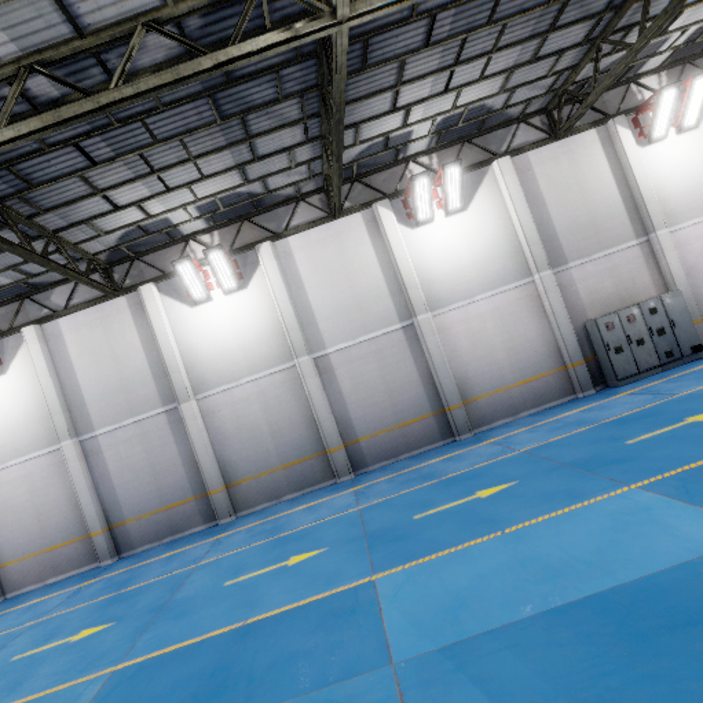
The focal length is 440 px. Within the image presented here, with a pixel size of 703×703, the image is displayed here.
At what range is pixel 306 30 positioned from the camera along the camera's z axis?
22.9 feet

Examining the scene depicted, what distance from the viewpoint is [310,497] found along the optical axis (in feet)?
42.5

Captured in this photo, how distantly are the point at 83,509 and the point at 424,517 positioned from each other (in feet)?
36.9

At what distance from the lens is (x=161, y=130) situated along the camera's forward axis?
372 inches

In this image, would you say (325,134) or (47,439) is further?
(47,439)

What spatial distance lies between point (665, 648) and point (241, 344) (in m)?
12.5

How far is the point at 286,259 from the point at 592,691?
42.9 ft

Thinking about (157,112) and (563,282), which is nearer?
(157,112)

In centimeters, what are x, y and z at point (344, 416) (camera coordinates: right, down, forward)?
(-26, 212, 1402)

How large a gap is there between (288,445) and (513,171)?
11.3 meters

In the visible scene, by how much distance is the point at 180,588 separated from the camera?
336 inches

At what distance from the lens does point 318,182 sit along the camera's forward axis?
14343 millimetres

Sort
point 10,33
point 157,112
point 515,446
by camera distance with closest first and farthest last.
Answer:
point 10,33 → point 157,112 → point 515,446

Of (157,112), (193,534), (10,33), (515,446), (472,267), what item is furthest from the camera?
(472,267)

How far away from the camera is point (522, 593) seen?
4.72 m

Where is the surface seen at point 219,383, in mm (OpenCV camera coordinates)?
(-4296, 1060, 13947)

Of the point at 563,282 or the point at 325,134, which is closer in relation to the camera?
the point at 325,134

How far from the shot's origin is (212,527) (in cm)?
1329

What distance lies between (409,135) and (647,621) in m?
13.2

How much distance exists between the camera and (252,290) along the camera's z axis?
14.3 metres

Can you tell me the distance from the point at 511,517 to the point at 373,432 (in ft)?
24.4

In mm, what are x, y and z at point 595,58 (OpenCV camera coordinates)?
(6424, -7729, 12719)

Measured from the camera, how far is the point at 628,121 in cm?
1534
